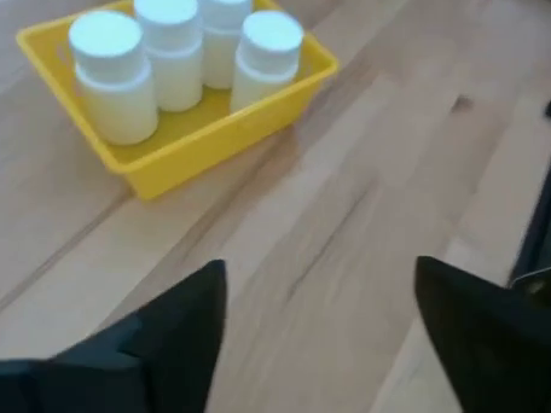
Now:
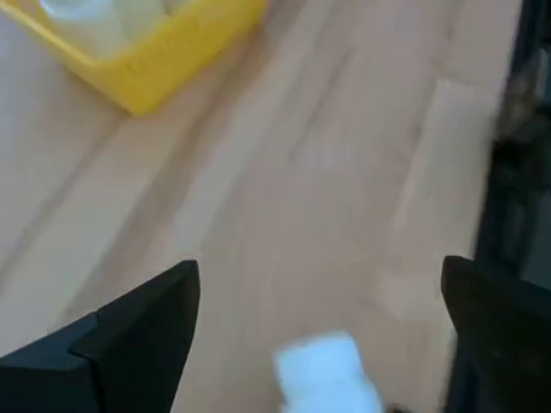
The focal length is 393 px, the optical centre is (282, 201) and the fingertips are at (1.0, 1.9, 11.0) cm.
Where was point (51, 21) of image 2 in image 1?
[80, 88]
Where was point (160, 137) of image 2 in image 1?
[162, 227]
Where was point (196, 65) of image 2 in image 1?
[221, 158]
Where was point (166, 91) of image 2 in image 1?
[182, 179]
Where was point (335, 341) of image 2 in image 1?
out of view
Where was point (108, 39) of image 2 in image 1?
[134, 122]
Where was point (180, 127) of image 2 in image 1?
[187, 221]
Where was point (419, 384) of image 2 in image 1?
out of view
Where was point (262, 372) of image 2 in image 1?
out of view
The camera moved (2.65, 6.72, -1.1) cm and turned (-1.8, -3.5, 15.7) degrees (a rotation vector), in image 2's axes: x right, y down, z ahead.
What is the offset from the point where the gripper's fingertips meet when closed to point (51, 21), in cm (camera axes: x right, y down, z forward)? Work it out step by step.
Same point in image 1: (80, 88)
Lens distortion: small
With the camera's turn undone = (80, 88) rotated by (1.8, 3.5, -15.7) degrees = (84, 133)
Shift in y = 133 − 21 = 112 px
Pixels from centre = 133 − 201 = -68 px
Depth = (focal length × move down − pixels from centre × move ahead) / shift = (393 × 6.72 − (-68) × (-1.1)) / 112 = (2640.96 − 74.8) / 112 = 2566.16 / 112 = 22.9 cm
Right of the camera ≈ -13.7 cm
Down from the camera ≈ -10.7 cm
Offset = (right, down, depth) − fingertips = (-13.7, -10.7, 22.9) − (1.0, 1.9, 11.0) = (-14.7, -12.6, 11.9) cm
Would the fingertips close on that exact spot? no
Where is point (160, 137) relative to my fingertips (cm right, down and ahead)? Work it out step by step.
Same point in image 1: (162, 227)
Lens distortion: small
With the camera's turn undone = (162, 227) rotated by (1.8, 3.5, -15.7) degrees = (197, 242)
Shift in y = 242 − 137 = 105 px
Pixels from centre = 242 − 201 = 41 px
Depth = (focal length × move down − pixels from centre × move ahead) / shift = (393 × 6.72 − 41 × (-1.1)) / 105 = (2640.96 − (-45.1)) / 105 = 2686.06 / 105 = 25.6 cm
Right of the camera = (x − centre x) × depth / focal length = (160 − 282) × 25.6 / 393 = -7.9 cm
Down from the camera = (y − centre y) × depth / focal length = (137 − 201) × 25.6 / 393 = -4.2 cm
Offset = (right, down, depth) − fingertips = (-7.9, -4.2, 25.6) − (1.0, 1.9, 11.0) = (-8.9, -6.1, 14.6) cm
Would the fingertips close on that exact spot? no
